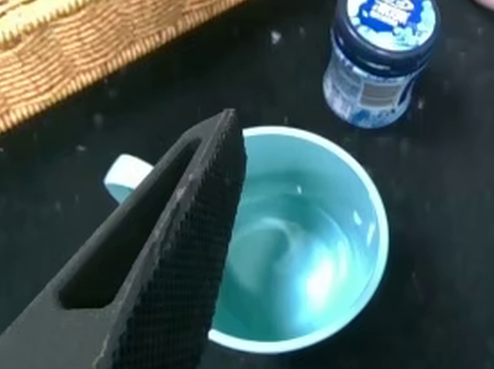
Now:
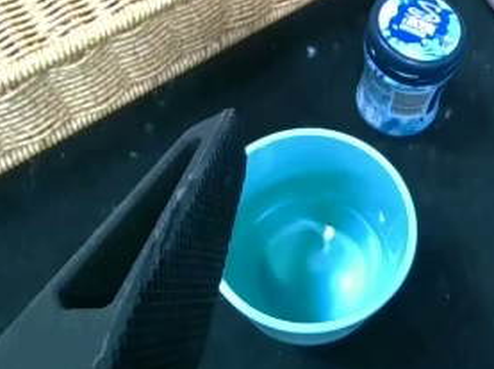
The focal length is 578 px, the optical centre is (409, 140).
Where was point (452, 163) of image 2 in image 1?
[424, 156]
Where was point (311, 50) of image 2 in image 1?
[275, 37]
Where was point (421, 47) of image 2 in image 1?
[393, 36]
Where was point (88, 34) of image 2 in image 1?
[25, 17]
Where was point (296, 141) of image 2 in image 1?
[262, 140]
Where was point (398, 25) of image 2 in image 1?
[368, 12]
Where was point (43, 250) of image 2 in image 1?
out of view
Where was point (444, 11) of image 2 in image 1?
out of view
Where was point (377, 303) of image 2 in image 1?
[345, 318]
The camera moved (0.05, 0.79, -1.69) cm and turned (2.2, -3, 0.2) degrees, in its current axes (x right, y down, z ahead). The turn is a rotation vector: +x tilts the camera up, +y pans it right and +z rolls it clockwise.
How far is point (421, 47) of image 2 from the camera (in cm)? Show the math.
Match in image 1: (393, 36)
Lens distortion: small
Corrected for the turn = (393, 36) rotated by (-2.2, 3, -0.2) degrees = (423, 59)
Disparity in y = 59 − 47 = 12 px
Pixels from centre = 59 − 140 = -81 px
Depth = (focal length × move down − pixels from centre × move ahead) ÷ disparity = (578 × 0.79 − (-81) × (-1.69)) ÷ 12 = (456.62 − 136.89) ÷ 12 = 319.73 ÷ 12 = 26.6 cm
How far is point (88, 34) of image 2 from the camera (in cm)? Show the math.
Match in image 1: (25, 17)
Lens distortion: too large to triangulate
Depth by eye ≈ 26.2 cm
